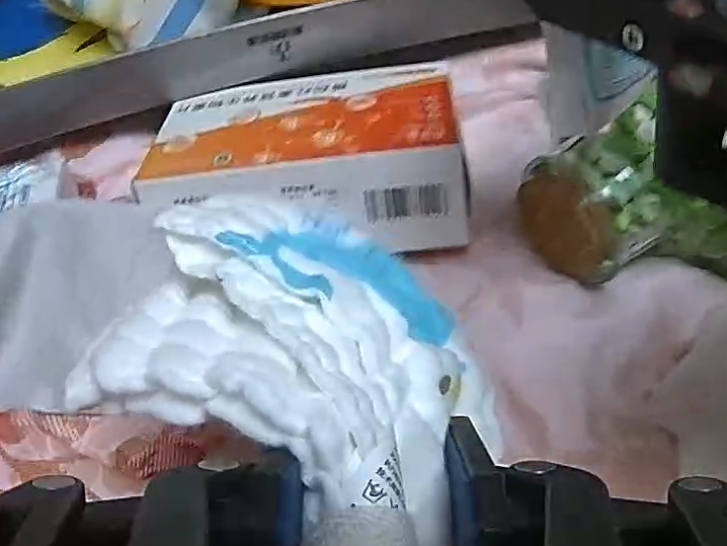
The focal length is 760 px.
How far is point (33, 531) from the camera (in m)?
0.08
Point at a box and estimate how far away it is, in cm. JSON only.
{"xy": [309, 155], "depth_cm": 27.3}
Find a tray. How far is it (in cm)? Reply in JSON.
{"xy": [268, 54], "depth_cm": 31.9}
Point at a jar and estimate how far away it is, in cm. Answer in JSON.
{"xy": [582, 216], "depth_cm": 27.0}
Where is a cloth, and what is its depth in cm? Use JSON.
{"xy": [35, 307], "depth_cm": 25.4}
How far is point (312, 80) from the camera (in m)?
0.33
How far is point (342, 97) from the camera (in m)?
0.31
